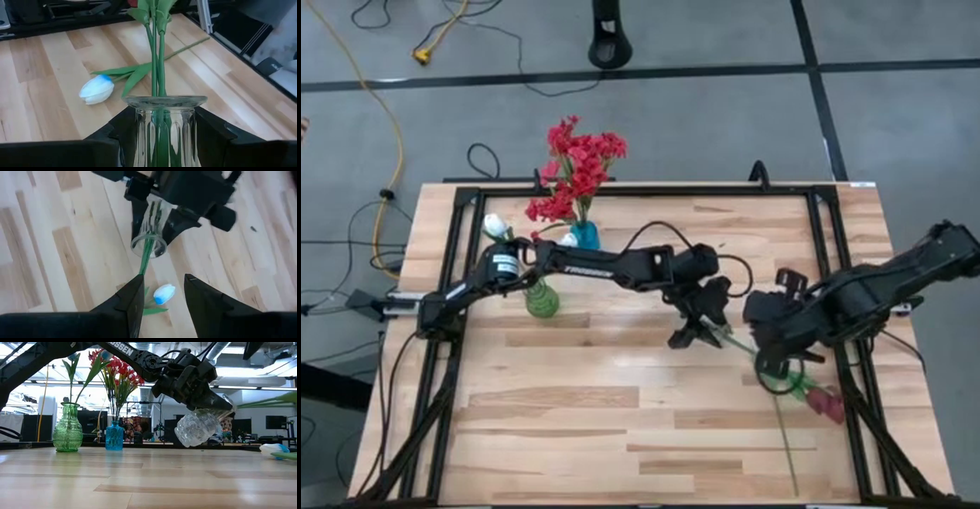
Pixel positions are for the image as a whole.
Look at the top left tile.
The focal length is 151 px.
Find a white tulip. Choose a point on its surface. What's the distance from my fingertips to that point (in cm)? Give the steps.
Where the fingertips would meet: at (164, 111), depth ~ 11.0 cm
White tulip: at (96, 89), depth ~ 18.9 cm
Ahead = object depth - fingertip depth = 18.9 - 11.0 = 7.9 cm
Right of the fingertips ~ -7.7 cm
Down from the fingertips ~ -1.3 cm
Straight-line distance = sqrt(ahead**2 + right**2 + down**2) = sqrt(7.9**2 + (-7.7)**2 + (-1.3)**2) = 11.1 cm
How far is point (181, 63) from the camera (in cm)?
30.0
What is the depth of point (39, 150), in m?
0.036
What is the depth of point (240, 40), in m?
2.010
